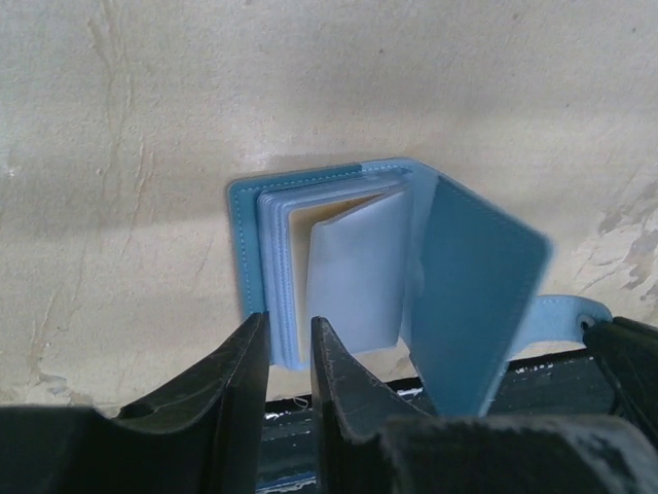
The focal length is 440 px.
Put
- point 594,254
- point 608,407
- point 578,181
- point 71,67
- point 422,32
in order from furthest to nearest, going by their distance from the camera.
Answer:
1. point 608,407
2. point 594,254
3. point 578,181
4. point 422,32
5. point 71,67

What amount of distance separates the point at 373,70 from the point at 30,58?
120 millimetres

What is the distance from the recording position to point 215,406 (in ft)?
0.239

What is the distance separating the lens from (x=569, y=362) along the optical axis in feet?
1.079

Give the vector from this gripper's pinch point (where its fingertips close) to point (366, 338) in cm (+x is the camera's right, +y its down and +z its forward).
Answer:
(3.1, 1.8, 6.4)

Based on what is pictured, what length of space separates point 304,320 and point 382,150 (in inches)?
3.27

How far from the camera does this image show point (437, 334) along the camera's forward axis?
195mm

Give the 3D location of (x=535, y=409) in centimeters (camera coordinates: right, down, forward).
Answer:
(15.8, 12.4, 34.2)

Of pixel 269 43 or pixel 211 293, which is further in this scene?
pixel 211 293

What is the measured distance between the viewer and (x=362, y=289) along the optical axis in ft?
0.651

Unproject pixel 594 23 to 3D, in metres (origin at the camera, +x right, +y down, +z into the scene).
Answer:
(0.118, -0.100, 0.200)

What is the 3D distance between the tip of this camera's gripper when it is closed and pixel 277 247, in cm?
4.6

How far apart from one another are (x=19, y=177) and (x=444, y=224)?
163 millimetres

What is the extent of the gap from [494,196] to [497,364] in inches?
3.86

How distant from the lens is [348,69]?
17.3cm

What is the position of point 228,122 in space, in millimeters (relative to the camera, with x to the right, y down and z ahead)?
(-38, -47, 167)

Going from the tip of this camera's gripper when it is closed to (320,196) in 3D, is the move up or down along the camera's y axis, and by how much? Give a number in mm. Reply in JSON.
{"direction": "up", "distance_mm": 46}

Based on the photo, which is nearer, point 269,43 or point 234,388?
point 234,388

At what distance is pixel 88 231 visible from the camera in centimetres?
16.8

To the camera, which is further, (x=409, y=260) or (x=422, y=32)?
(x=409, y=260)

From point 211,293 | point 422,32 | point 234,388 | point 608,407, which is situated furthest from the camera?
point 608,407

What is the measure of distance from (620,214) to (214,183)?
24.2 cm

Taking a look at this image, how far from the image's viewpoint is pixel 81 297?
0.180 m

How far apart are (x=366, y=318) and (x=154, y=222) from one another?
0.103m

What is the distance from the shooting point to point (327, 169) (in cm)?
18.8

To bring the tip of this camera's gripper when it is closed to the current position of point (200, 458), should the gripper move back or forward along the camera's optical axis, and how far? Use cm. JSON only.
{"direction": "back", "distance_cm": 9.8}

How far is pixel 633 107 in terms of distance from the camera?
233mm
